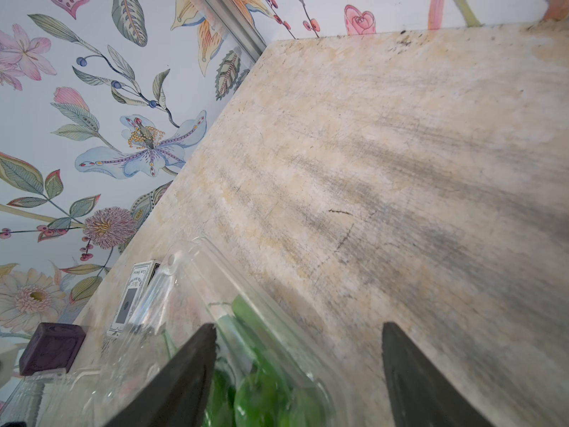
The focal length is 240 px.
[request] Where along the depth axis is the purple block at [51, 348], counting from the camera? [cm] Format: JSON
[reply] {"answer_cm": 39.8}
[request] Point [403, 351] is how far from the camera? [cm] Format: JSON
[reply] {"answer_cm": 7.8}
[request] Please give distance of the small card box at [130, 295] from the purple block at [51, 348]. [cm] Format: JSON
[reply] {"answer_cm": 18.6}
